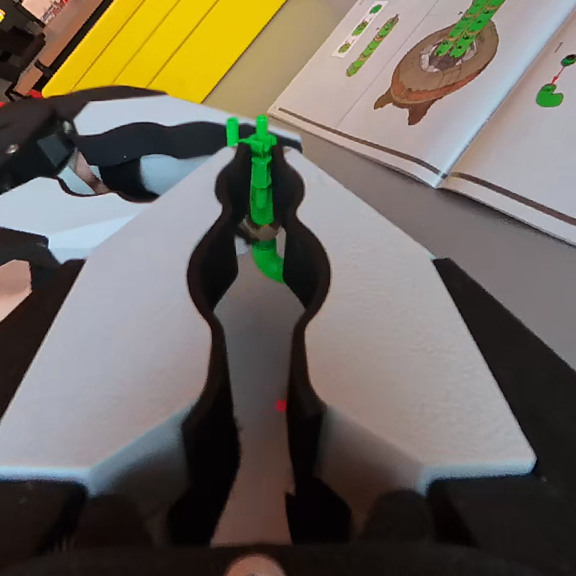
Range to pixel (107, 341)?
around 81mm
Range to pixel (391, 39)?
around 321mm
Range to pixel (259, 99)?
around 419mm
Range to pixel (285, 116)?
around 367mm
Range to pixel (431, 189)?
around 237mm
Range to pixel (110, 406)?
around 73mm
